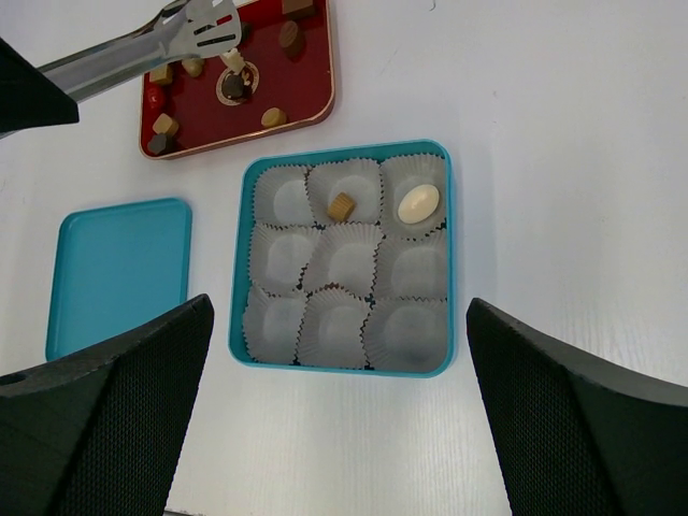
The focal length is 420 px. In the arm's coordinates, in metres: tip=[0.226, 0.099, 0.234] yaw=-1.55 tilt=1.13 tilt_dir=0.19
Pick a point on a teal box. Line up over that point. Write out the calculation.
Teal box: at (383, 151)
Going straight down, the gripper lands at: (430, 336)
Error right in the picture ≈ -0.029 m
Error up in the picture ≈ 0.153 m
Picture right, in the arm's axes = (cos(yaw), sin(yaw)) = (cos(-1.55), sin(-1.55)) = (0.021, -1.000)
Picture up, in the arm's axes = (-sin(yaw), cos(yaw)) = (1.000, 0.021)
Move = error right * picture right + error up * picture up = -0.029 * (0.021, -1.000) + 0.153 * (1.000, 0.021) = (0.152, 0.032) m
Goal = tip + move = (0.226, 0.099) + (0.152, 0.032) = (0.378, 0.131) m
Distance to move = sqrt(0.152^2 + 0.032^2) = 0.155 m
Lined up already (within 0.02 m)? 0.155 >= 0.02, so no
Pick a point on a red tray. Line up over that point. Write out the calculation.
Red tray: at (297, 86)
Going straight down, the gripper lands at: (430, 336)
Error right in the picture ≈ -0.130 m
Error up in the picture ≈ 0.260 m
Picture right, in the arm's axes = (cos(yaw), sin(yaw)) = (cos(-1.55), sin(-1.55)) = (0.021, -1.000)
Picture up, in the arm's axes = (-sin(yaw), cos(yaw)) = (1.000, 0.021)
Move = error right * picture right + error up * picture up = -0.130 * (0.021, -1.000) + 0.260 * (1.000, 0.021) = (0.257, 0.135) m
Goal = tip + move = (0.226, 0.099) + (0.257, 0.135) = (0.483, 0.234) m
Distance to move = sqrt(0.257^2 + 0.135^2) = 0.290 m
Lined up already (within 0.02 m)? 0.290 >= 0.02, so no
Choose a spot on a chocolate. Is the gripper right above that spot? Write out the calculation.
Chocolate: at (292, 40)
Going straight down, the gripper lands at: (430, 336)
Error right in the picture ≈ -0.129 m
Error up in the picture ≈ 0.306 m
Picture right, in the arm's axes = (cos(yaw), sin(yaw)) = (cos(-1.55), sin(-1.55)) = (0.021, -1.000)
Picture up, in the arm's axes = (-sin(yaw), cos(yaw)) = (1.000, 0.021)
Move = error right * picture right + error up * picture up = -0.129 * (0.021, -1.000) + 0.306 * (1.000, 0.021) = (0.303, 0.135) m
Goal = tip + move = (0.226, 0.099) + (0.303, 0.135) = (0.529, 0.234) m
Distance to move = sqrt(0.303^2 + 0.135^2) = 0.332 m
Lined up (within 0.02 m)? 0.332 >= 0.02, so no
